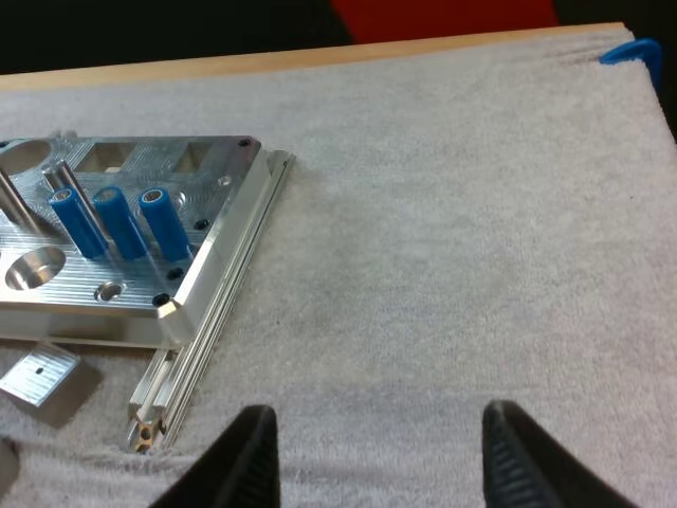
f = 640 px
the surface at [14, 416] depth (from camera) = 41.7cm
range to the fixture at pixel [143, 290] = 39.7cm
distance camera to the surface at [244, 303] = 45.7cm
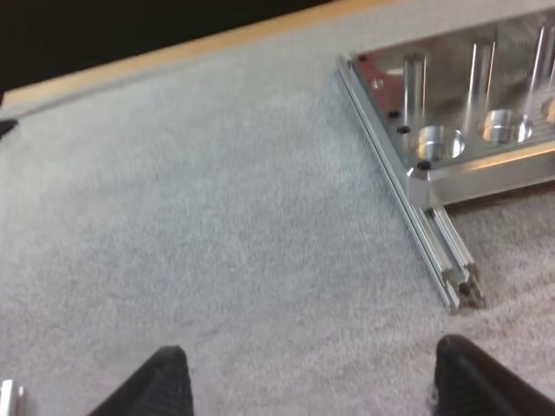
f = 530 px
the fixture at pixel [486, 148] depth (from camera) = 39.1cm
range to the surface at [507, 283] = 37.4cm
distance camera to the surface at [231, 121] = 56.4cm
